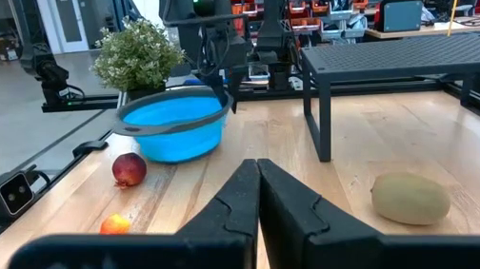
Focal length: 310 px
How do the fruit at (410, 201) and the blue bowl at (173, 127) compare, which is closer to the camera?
fruit
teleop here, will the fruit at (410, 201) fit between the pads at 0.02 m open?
Nope
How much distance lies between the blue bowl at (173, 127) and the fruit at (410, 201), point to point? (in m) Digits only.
0.292
